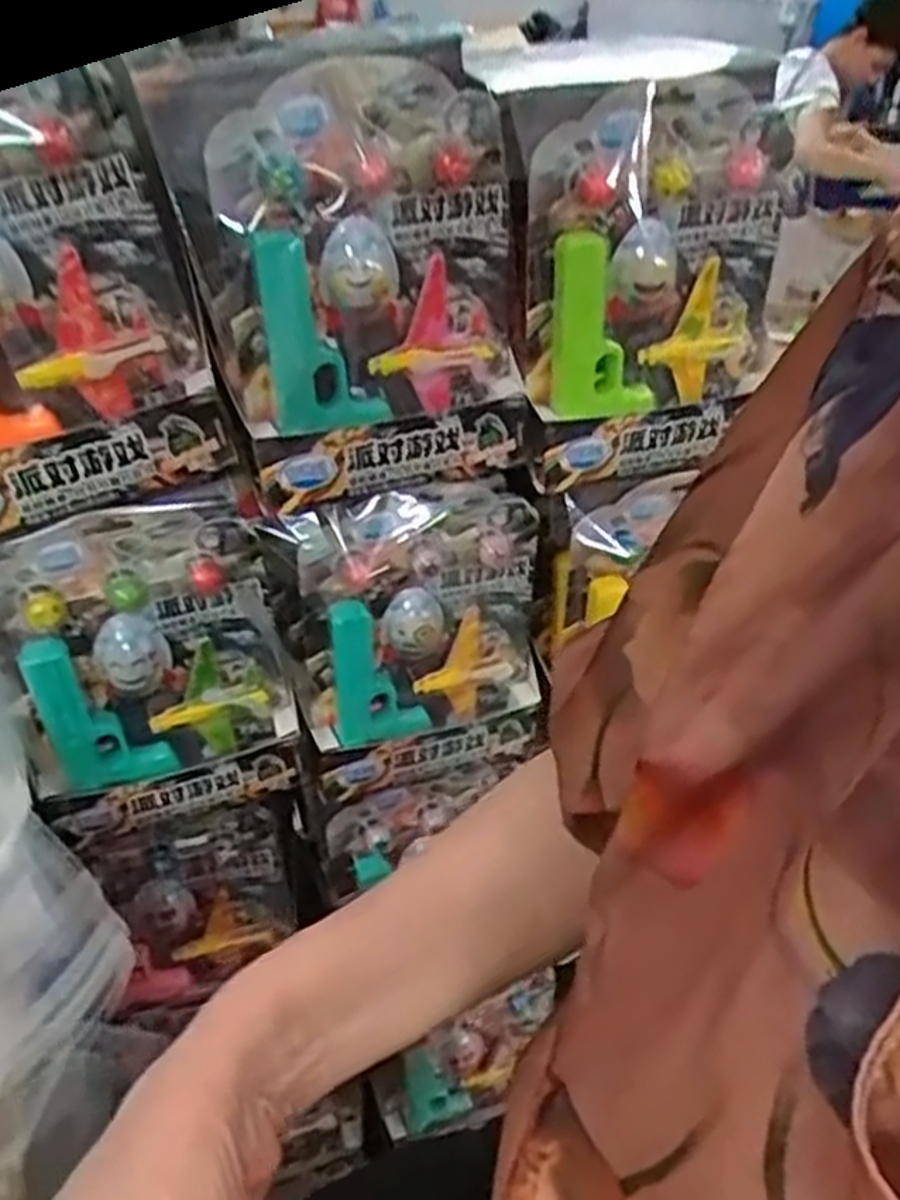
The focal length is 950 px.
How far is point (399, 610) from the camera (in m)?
0.539
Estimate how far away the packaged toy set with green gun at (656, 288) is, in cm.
49.9
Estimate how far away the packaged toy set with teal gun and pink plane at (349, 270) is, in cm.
46.5
